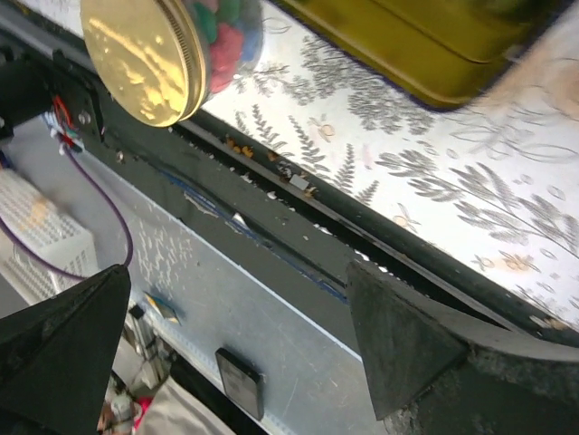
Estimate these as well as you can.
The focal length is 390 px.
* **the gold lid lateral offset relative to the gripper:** Left: 1.9 inches
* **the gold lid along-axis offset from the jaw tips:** 4.6 inches
